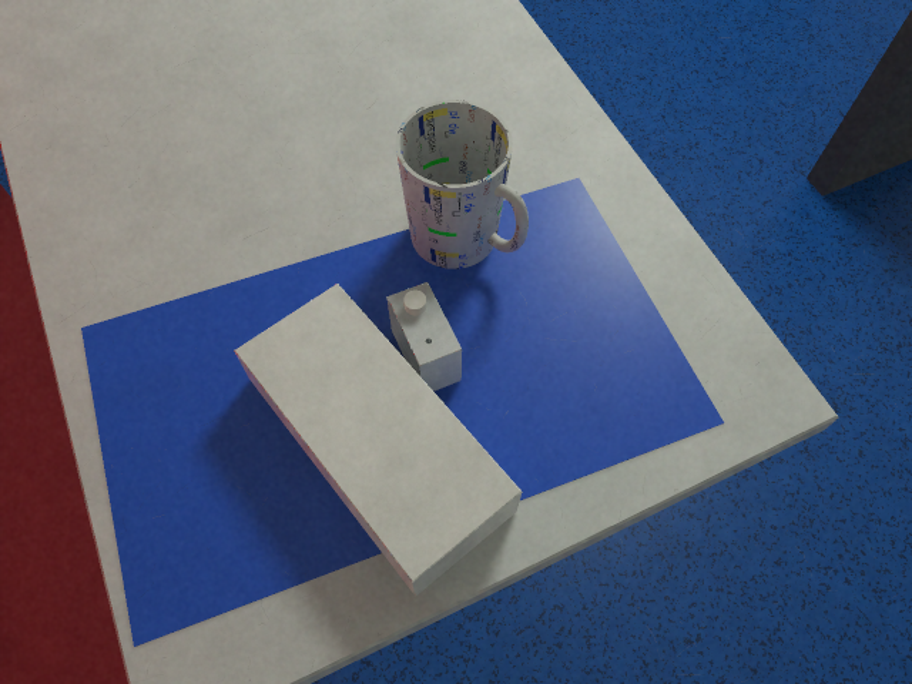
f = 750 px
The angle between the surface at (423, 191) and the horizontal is 87 deg.
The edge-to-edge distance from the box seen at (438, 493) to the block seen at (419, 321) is 4 millimeters.
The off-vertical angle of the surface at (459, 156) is 3 deg.
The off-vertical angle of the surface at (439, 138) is 3 deg.
